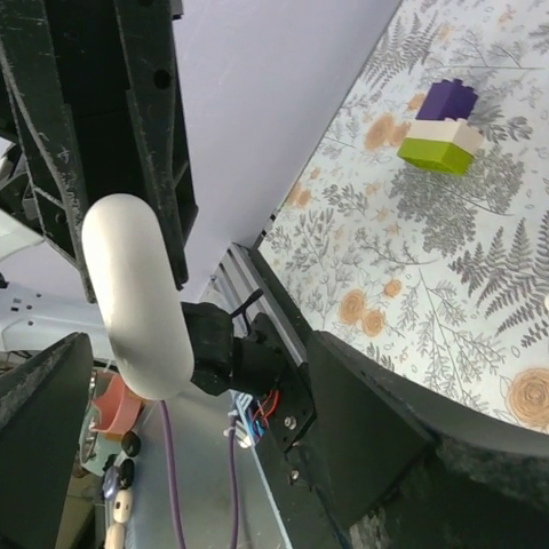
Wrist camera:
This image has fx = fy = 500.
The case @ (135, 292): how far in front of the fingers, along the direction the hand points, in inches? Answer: 0.2 inches.
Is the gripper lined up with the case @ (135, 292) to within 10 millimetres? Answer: Nope.
